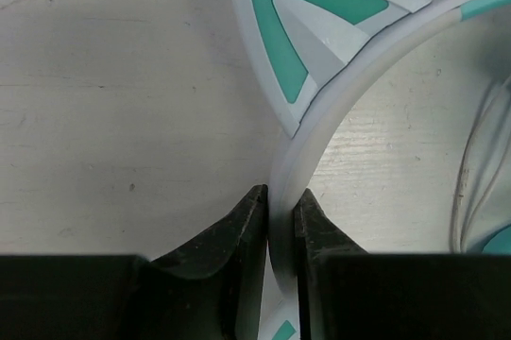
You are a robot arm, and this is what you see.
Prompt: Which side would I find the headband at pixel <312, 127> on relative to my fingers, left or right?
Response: right

